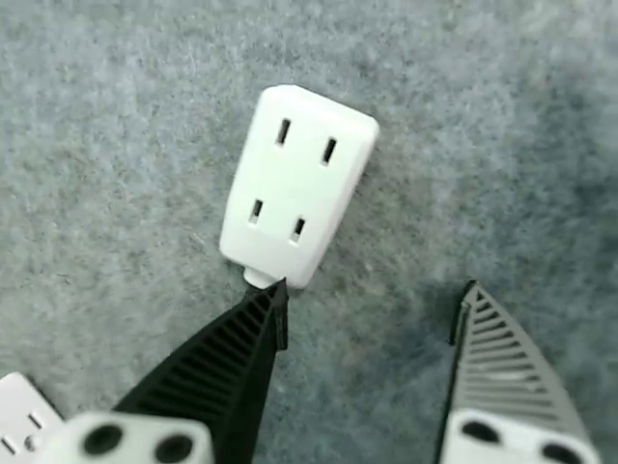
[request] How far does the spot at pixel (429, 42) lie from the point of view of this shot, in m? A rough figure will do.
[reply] 0.11
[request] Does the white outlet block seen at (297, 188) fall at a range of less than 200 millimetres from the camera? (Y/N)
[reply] Y
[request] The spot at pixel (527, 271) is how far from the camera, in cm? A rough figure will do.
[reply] 12
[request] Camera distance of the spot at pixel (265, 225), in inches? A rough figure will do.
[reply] 5
